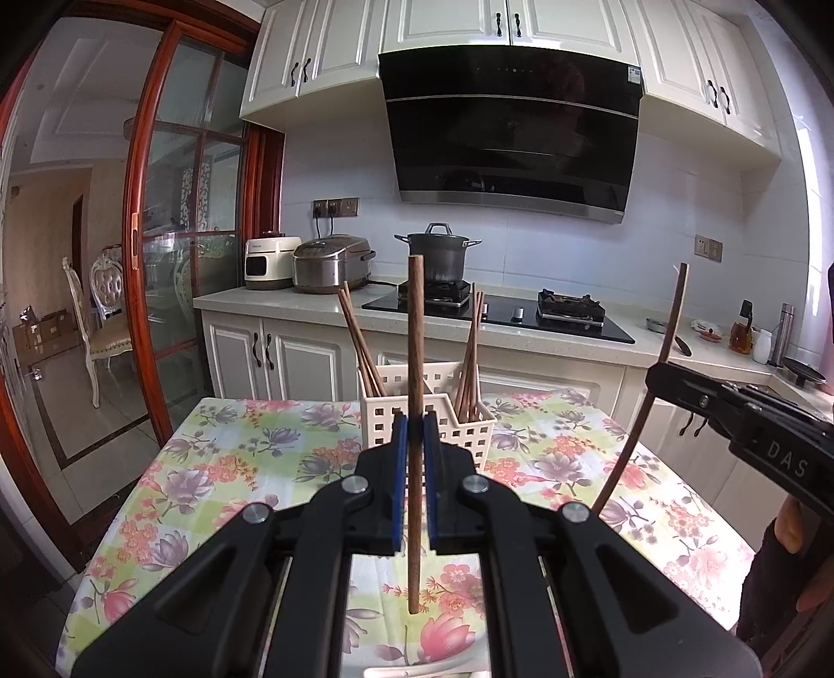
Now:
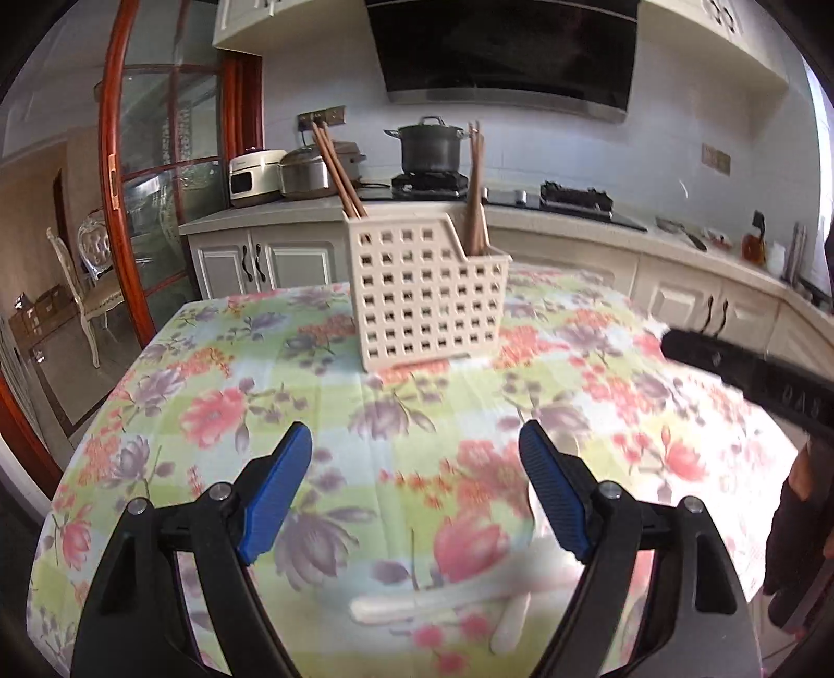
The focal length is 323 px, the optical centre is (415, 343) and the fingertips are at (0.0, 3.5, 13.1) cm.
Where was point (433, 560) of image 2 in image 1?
[420, 647]
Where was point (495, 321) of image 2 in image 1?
[481, 464]
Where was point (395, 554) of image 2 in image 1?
[393, 641]
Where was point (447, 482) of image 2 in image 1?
[432, 594]
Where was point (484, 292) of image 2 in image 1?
[472, 446]
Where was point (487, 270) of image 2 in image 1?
[476, 431]
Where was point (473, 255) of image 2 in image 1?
[466, 418]
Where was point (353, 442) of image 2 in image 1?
[363, 559]
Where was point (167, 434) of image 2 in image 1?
[203, 533]
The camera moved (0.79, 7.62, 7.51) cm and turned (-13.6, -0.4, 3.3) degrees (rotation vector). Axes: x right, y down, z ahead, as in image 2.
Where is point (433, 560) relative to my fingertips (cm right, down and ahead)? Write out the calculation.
Same point in image 1: (420, 647)
Lens distortion: too large to triangulate
Estimated depth ≈ 15.7 cm
Right of the camera ≈ 1.0 cm
Down from the camera ≈ 12.7 cm
From the fingertips = (right, down, depth) - fingertips = (1.0, 12.7, 15.7) - (0.0, 3.5, 13.1) = (1.0, 9.2, 2.6) cm
Between the fingers? no
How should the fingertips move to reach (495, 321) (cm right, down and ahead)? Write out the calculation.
Same point in image 1: (481, 464)
Lens distortion: too large to triangulate
Estimated depth ≈ 31.8 cm
Right of the camera ≈ 8.1 cm
Down from the camera ≈ -2.2 cm
From the fingertips = (right, down, depth) - fingertips = (8.1, -2.2, 31.8) - (0.0, 3.5, 13.1) = (8.1, -5.7, 18.7) cm
Between the fingers? no
